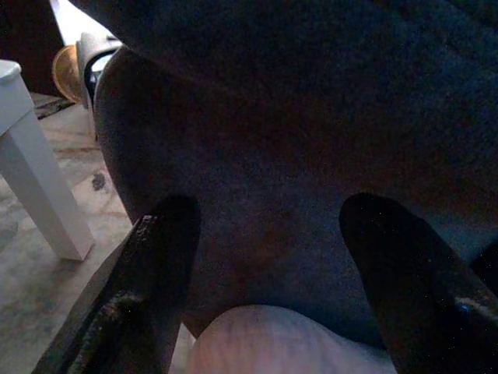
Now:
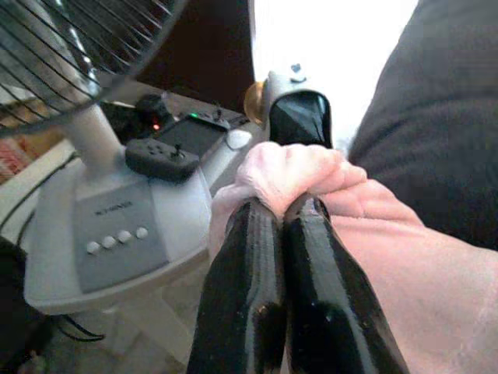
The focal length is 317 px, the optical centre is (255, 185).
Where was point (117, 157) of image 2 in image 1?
out of view
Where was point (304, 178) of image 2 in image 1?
moved
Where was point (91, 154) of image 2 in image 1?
out of view
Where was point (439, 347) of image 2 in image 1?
out of view
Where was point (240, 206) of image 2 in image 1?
on the gripper
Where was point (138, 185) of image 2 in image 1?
out of view
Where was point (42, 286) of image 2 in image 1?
out of view
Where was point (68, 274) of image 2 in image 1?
out of view
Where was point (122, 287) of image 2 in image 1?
out of view
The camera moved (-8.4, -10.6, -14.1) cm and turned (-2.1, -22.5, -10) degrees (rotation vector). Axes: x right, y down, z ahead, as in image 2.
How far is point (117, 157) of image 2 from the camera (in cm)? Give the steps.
Match in image 1: out of view, so can't triangulate
Depth by eye: about 44.4 cm
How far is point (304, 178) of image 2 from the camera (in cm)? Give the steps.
Match in image 1: it moved, so can't triangulate
Depth by eye: about 10.5 cm
